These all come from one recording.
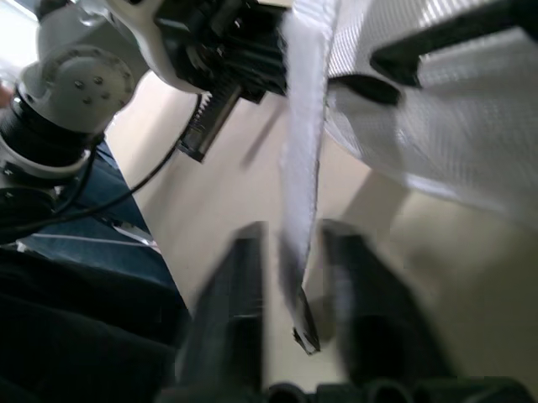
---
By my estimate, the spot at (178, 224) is 25 cm from the camera.
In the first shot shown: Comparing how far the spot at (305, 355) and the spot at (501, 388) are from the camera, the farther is the spot at (305, 355).
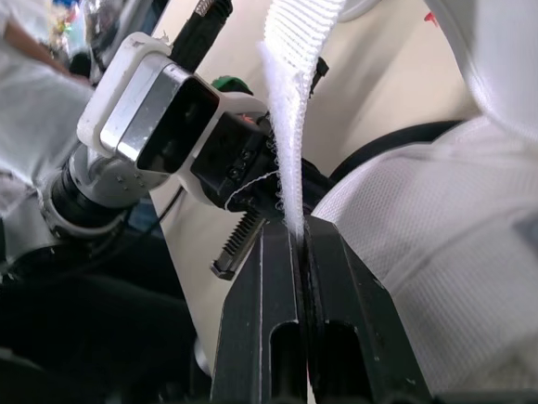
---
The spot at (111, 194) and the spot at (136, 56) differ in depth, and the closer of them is the spot at (136, 56).
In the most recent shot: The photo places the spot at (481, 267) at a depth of 8 cm.
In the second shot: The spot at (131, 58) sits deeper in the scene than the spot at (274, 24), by 4 cm.
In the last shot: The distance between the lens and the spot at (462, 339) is 8 cm.
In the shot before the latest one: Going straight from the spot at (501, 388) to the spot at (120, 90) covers 21 cm.
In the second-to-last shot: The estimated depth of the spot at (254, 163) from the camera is 22 cm.
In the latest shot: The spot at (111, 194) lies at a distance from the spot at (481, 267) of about 24 cm.
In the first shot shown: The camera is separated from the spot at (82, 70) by 18 cm.
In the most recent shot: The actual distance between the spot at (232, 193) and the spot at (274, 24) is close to 9 cm.
